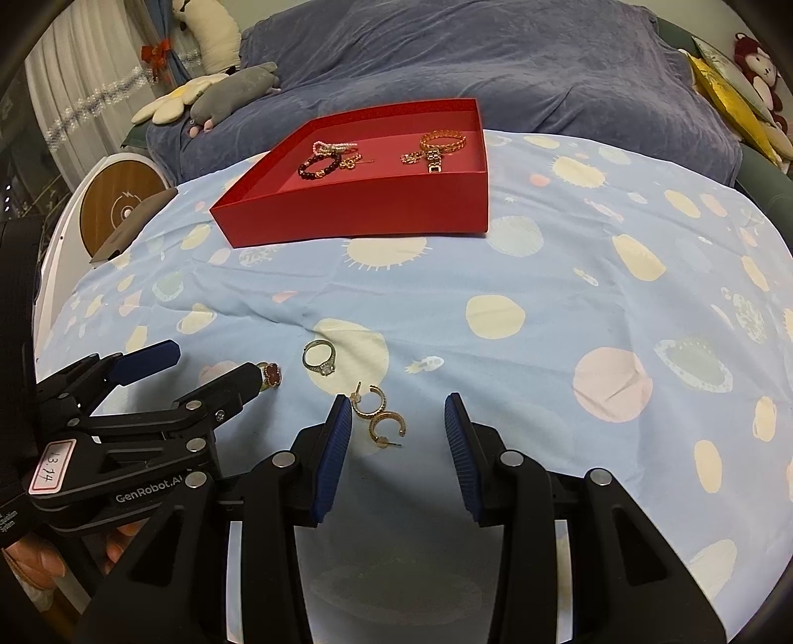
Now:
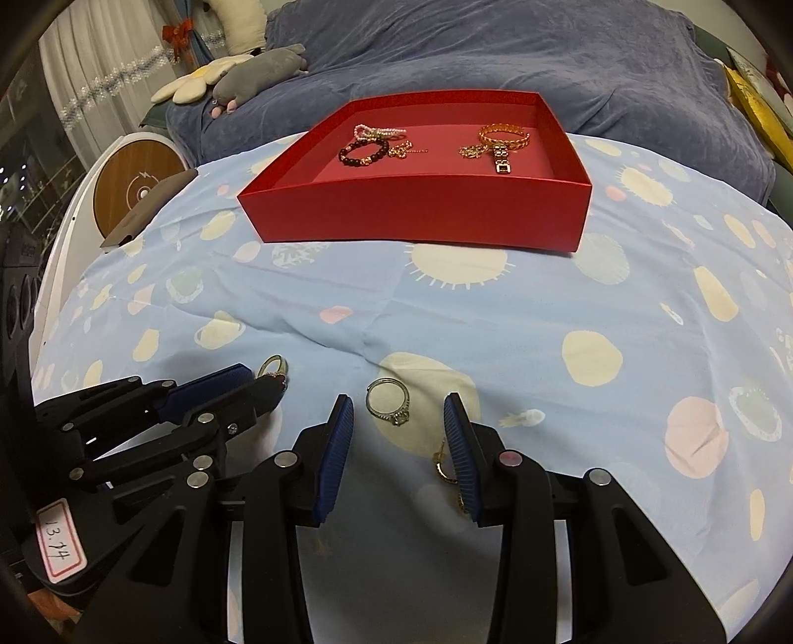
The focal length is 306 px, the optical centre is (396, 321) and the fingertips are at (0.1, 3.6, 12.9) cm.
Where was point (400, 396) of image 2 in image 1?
[328, 352]
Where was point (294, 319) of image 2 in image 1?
[254, 303]
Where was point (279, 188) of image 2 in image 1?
[246, 200]
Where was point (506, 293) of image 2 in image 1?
[422, 270]
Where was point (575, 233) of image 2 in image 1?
[482, 214]
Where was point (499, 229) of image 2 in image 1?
[423, 219]
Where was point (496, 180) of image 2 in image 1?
[423, 178]
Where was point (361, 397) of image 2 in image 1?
[299, 355]
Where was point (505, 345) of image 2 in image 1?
[415, 309]
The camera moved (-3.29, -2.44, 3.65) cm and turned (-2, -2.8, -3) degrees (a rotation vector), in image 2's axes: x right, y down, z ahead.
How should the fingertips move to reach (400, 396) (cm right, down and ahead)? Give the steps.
Match in image 1: (328, 352)
Lens distortion: small
With the camera's turn undone = (328, 352) rotated by (2, 2.8, 3) degrees = (342, 338)
Disparity in x = 342 − 400 = -58 px
Pixels from centre = 342 − 396 = -54 px
Depth = (focal length × move right − pixels from centre × move ahead) ÷ disparity = (306 × (-3.29) − (-54) × 3.65) ÷ (-58) = (-1006.74 − (-197.1)) ÷ (-58) = -809.64 ÷ (-58) = 14.0 cm
Right of the camera = (x − centre x) × depth ÷ focal length = (400 − 396) × 14.0 ÷ 306 = 0.2 cm
Down from the camera = (y − centre y) × depth ÷ focal length = (396 − 321) × 14.0 ÷ 306 = 3.4 cm
Offset = (right, down, depth) − fingertips = (0.2, 3.4, 14.0) − (0.1, 3.6, 12.9) = (0.1, -0.2, 1.1) cm
Between the fingers? maybe
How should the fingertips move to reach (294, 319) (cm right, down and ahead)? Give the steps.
Match in image 1: (254, 303)
Lens distortion: too large to triangulate
Depth ≈ 16.8 cm
Right of the camera ≈ -5.8 cm
Down from the camera ≈ -0.1 cm
Offset = (right, down, depth) − fingertips = (-5.8, -0.1, 16.8) − (0.1, 3.6, 12.9) = (-5.9, -3.7, 3.9) cm
Between the fingers? no
